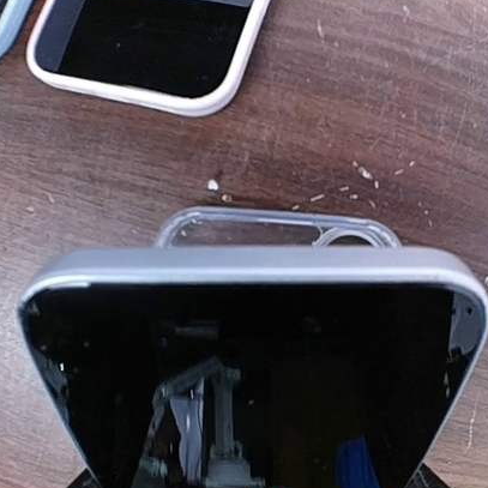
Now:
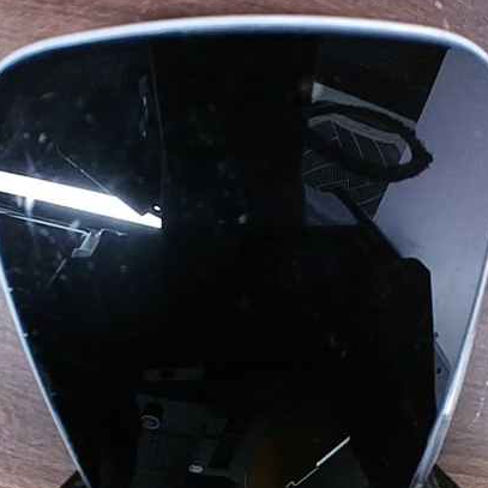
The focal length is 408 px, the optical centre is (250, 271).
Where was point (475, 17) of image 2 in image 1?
[445, 214]
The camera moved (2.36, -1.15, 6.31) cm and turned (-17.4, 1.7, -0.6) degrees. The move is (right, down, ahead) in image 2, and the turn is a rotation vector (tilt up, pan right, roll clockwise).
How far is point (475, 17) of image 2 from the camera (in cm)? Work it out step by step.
Same point in image 1: (445, 214)
Lens distortion: too large to triangulate
Depth by eye ~ 5.4 cm
